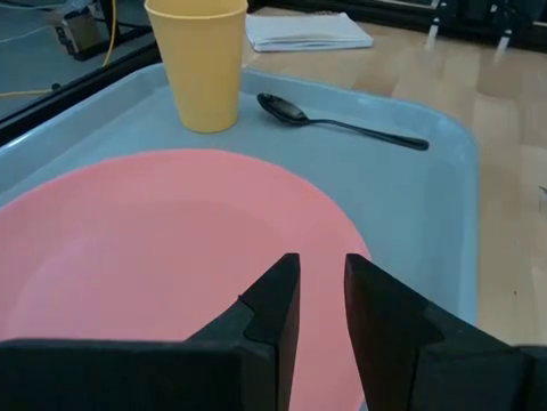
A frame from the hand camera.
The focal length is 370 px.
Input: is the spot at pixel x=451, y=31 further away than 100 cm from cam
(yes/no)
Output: No.
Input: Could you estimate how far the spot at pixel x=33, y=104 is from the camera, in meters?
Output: 0.334 m.
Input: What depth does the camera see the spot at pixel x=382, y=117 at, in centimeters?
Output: 36.6 cm.
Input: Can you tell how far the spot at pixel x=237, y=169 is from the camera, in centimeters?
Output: 29.8 cm.
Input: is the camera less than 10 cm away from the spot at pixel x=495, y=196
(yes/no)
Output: No.
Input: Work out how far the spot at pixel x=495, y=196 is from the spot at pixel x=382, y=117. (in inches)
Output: 5.1 in.
